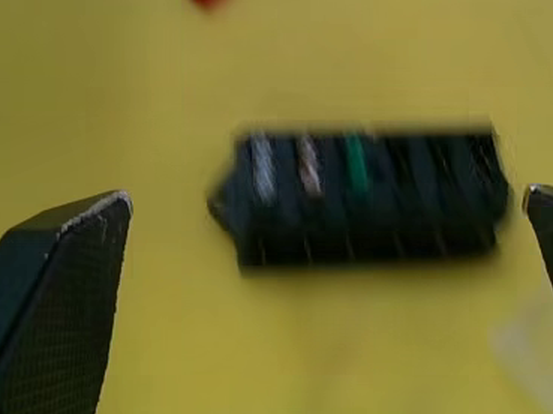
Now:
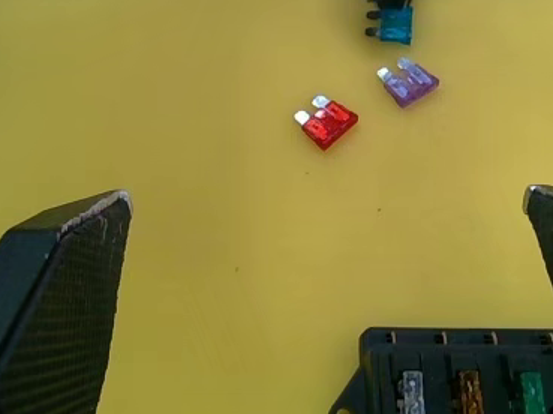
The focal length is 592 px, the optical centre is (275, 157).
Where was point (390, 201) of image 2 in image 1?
[261, 47]
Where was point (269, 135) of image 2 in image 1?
[159, 0]
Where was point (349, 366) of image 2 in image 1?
[225, 166]
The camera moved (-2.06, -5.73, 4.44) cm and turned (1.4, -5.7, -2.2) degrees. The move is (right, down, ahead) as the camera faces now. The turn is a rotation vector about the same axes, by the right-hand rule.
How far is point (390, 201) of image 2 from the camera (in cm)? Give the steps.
Match in image 1: (261, 47)
Lens distortion: small
Corrected for the turn = (261, 47) rotated by (-1.4, 5.7, 2.2) degrees = (324, 62)
Shift in y = 62 - 201 = -139 px
Pixels from centre = 62 - 157 = -95 px
Depth = (focal length × move down - pixels from centre × move ahead) / shift = (592 × (-5.73) - (-95) × 4.44) / (-139) = (-3392.16 - (-421.8)) / (-139) = -2970.36 / (-139) = 21.4 cm
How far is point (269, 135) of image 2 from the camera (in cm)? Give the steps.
Match in image 1: (159, 0)
Lens distortion: small
Corrected for the turn = (159, 0) rotated by (-1.4, 5.7, 2.2) degrees = (225, 14)
Shift in y = 14 - 135 = -121 px
Pixels from centre = 14 - 157 = -143 px
Depth = (focal length × move down - pixels from centre × move ahead) / shift = (592 × (-5.73) - (-143) × 4.44) / (-121) = (-3392.16 - (-634.92)) / (-121) = -2757.24 / (-121) = 22.8 cm
